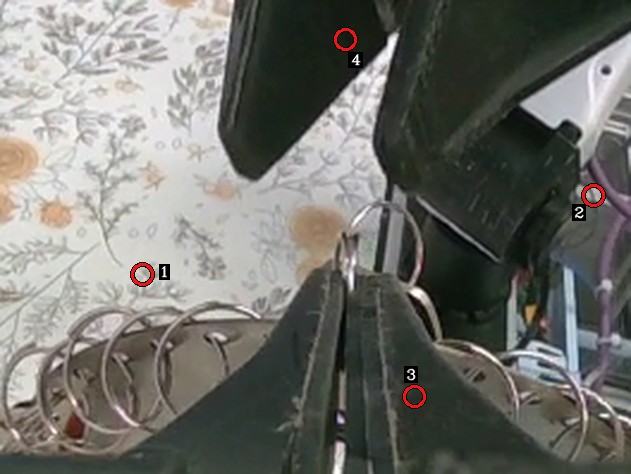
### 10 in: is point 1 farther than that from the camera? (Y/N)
Y

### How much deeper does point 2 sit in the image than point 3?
23.2 in

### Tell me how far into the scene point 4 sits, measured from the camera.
7.8 in

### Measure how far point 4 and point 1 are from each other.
14.8 in

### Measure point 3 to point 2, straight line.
24.5 in

